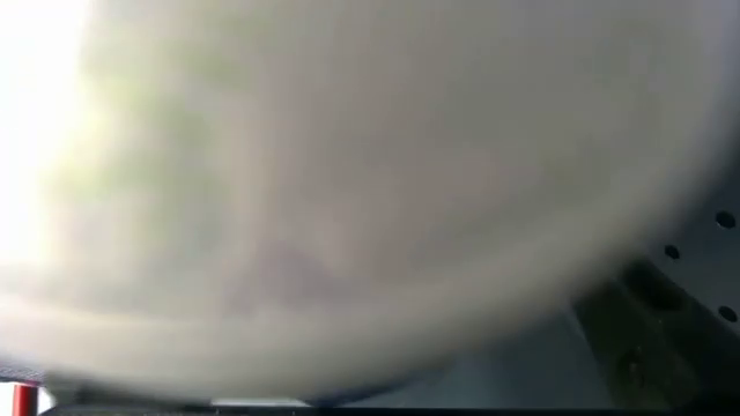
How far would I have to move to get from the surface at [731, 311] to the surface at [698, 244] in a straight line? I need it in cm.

The surface at [731, 311] and the surface at [698, 244] are 2.6cm apart.

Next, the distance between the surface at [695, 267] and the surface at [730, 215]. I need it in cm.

The straight-line distance between the surface at [695, 267] and the surface at [730, 215] is 2.5cm.

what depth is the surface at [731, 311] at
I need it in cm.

In this image, the depth of the surface at [731, 311] is roughly 13.5cm.

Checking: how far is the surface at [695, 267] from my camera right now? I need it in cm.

The distance between the lens and the surface at [695, 267] is 14.1cm.

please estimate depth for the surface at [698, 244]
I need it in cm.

The camera sees the surface at [698, 244] at a depth of 13.7cm.

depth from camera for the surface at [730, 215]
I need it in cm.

The surface at [730, 215] has a depth from the camera of 12.6cm.

